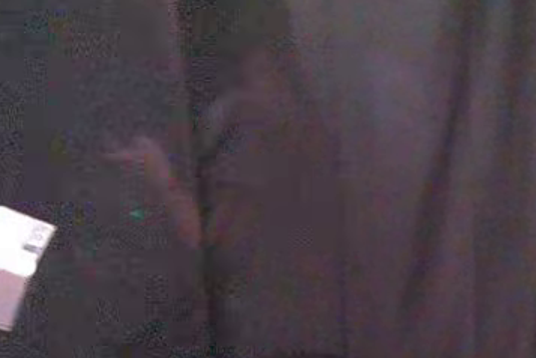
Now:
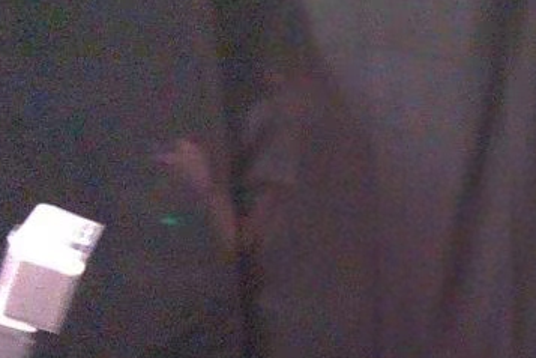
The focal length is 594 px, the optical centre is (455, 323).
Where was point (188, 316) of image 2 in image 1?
[150, 310]
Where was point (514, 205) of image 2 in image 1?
[478, 204]
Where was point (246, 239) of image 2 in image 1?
[210, 234]
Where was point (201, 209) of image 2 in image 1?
[164, 203]
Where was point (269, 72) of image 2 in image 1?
[234, 68]
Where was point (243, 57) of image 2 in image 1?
[208, 52]
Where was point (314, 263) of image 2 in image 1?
[279, 259]
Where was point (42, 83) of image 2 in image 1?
out of view
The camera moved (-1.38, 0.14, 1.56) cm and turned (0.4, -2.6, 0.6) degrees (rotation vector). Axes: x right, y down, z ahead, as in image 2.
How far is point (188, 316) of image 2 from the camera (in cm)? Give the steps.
In image 1: (150, 310)
Lens distortion: small
With the camera's turn undone = (150, 310) rotated by (-0.4, 2.6, -0.6) degrees = (183, 317)
Disparity in x = 183 - 188 = -5 px, too small to triangulate
Estimated depth ~ 78.0 cm
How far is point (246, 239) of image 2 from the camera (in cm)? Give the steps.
In image 1: (210, 234)
Lens distortion: small
With the camera's turn undone = (210, 234) rotated by (-0.4, 2.6, -0.6) degrees = (240, 242)
Disparity in x = 240 - 246 = -6 px, too small to triangulate
Estimated depth ~ 78.4 cm
